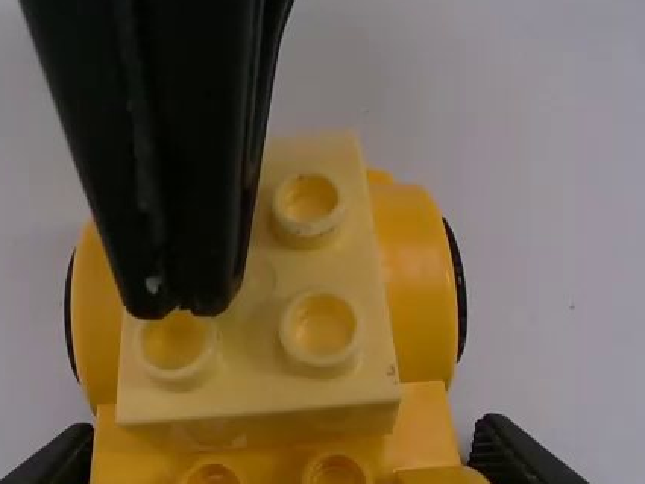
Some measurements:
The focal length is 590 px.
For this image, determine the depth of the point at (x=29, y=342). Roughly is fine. It's 4 in away.
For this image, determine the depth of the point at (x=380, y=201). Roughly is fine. It's 4 in away.
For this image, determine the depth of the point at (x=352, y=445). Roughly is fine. It's 3 in away.
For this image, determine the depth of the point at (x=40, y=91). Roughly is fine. It's 6 in away.
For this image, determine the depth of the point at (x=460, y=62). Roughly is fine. It's 6 in away.
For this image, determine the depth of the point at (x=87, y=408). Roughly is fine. It's 4 in away.
